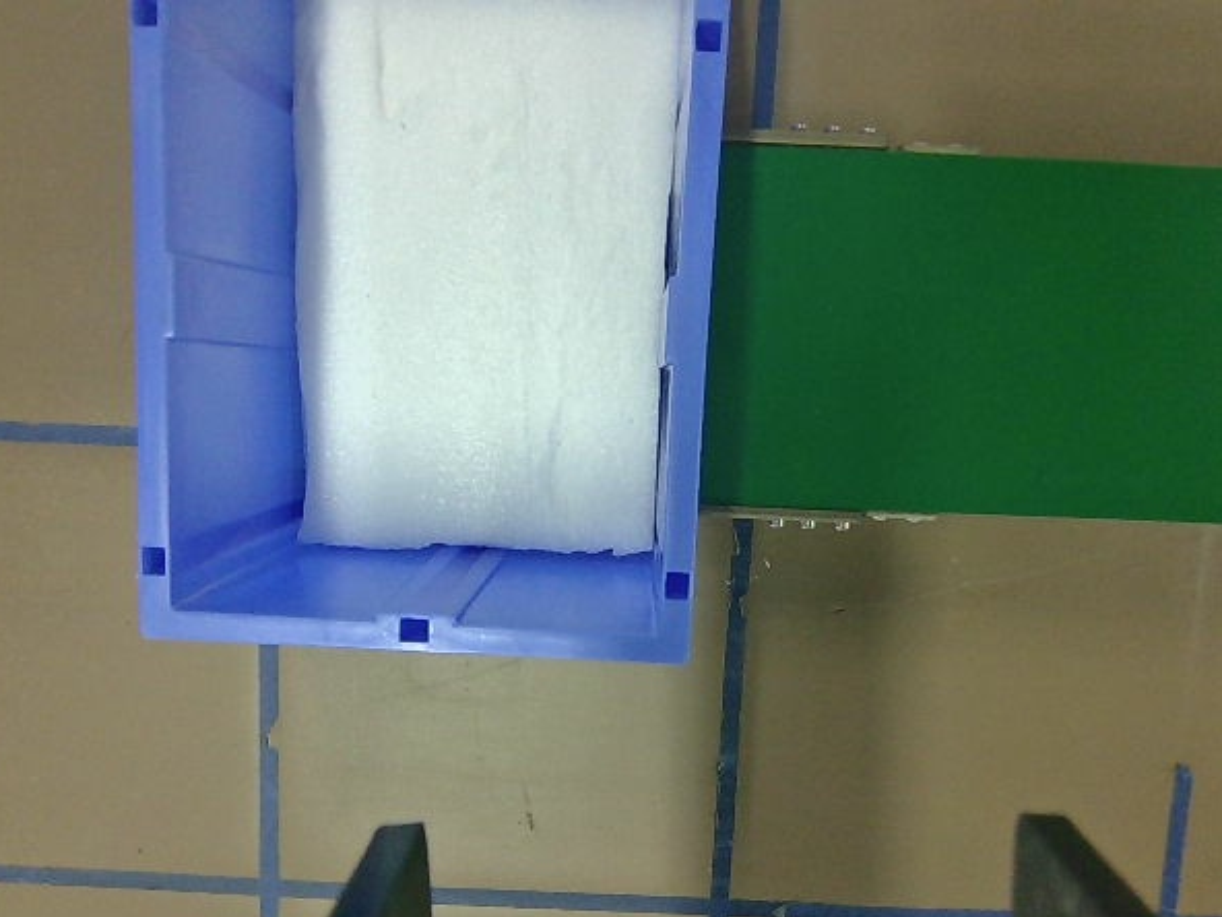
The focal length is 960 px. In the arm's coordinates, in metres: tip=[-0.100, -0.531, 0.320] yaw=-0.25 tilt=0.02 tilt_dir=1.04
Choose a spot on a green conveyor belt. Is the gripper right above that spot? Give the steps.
Green conveyor belt: pixel (952, 335)
Where the gripper would land: (674, 611)
Gap right in the image ≈ 0.121 m
Gap up in the image ≈ 0.101 m
Image right, in the arm's axes = (cos(yaw), sin(yaw)) = (cos(-0.25), sin(-0.25)) = (0.969, -0.247)
Image up, in the arm's axes = (-sin(yaw), cos(yaw)) = (0.247, 0.969)
Move = gap right × image right + gap up × image up = 0.121 × (0.969, -0.247) + 0.101 × (0.247, 0.969) = (0.142, 0.068) m
Target = tip + move = (-0.100, -0.531) + (0.142, 0.068) = (0.042, -0.463) m
Distance to move = √(0.142² + 0.068²) = 0.157 m
Lined up (within 0.02 m)? 0.157 ≥ 0.02, so no
